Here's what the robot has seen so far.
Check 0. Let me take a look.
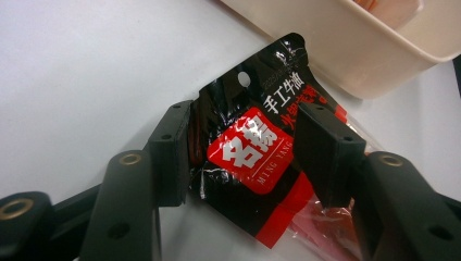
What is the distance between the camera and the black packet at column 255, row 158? 105 mm
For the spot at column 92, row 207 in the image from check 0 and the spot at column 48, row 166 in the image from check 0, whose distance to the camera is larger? the spot at column 48, row 166 in the image from check 0
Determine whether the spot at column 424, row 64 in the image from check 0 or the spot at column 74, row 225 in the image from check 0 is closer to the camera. the spot at column 74, row 225 in the image from check 0
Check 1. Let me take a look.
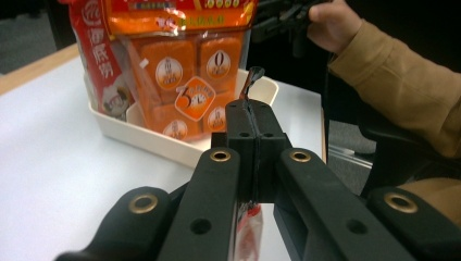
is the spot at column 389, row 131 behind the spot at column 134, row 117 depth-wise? yes
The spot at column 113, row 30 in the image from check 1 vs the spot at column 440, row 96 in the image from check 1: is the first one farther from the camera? no
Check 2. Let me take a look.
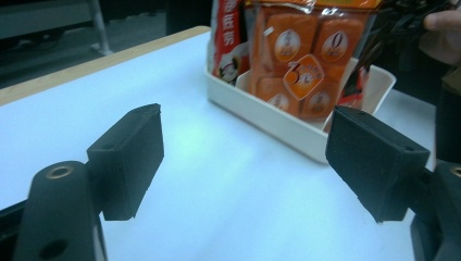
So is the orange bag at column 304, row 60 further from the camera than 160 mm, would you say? yes
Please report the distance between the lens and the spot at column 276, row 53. 286 mm
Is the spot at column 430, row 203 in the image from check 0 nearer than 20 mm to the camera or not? no
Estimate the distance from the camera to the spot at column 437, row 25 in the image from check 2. 323 mm
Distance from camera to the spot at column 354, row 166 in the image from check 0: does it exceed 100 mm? no
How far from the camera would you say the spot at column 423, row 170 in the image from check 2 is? 73 mm
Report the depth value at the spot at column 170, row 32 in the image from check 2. 1427 mm
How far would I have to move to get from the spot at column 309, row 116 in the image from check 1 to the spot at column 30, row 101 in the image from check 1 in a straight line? 478 mm
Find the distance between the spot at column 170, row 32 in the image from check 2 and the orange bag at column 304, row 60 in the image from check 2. 1317 mm
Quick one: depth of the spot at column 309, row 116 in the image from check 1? 458 mm
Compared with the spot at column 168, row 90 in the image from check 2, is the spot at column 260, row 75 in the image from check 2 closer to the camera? yes
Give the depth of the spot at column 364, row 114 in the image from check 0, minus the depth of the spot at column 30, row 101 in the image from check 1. -193 mm
